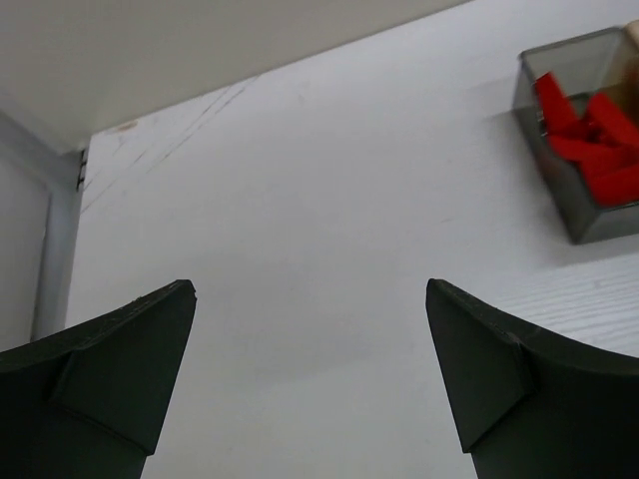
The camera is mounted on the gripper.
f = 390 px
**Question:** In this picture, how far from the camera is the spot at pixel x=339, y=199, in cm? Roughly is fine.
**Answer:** 38

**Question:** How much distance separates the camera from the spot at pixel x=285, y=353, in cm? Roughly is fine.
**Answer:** 33

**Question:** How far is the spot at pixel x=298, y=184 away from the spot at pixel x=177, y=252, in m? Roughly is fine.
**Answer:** 0.14

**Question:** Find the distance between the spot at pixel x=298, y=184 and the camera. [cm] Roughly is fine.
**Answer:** 40

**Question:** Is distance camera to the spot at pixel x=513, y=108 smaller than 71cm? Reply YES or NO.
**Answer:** YES

